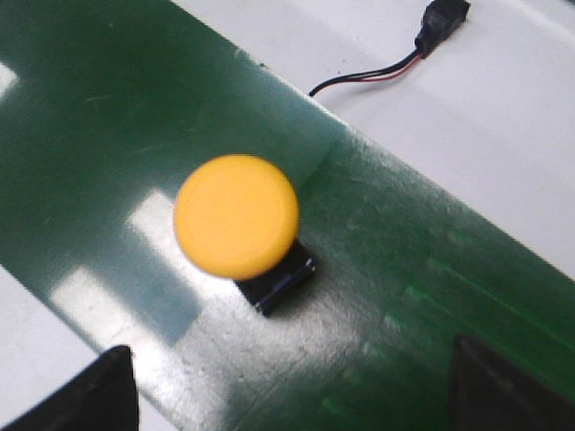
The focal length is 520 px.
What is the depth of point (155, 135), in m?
0.247
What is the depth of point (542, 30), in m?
0.323
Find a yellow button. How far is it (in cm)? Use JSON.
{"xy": [235, 212], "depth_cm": 14.8}
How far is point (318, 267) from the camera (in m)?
0.220
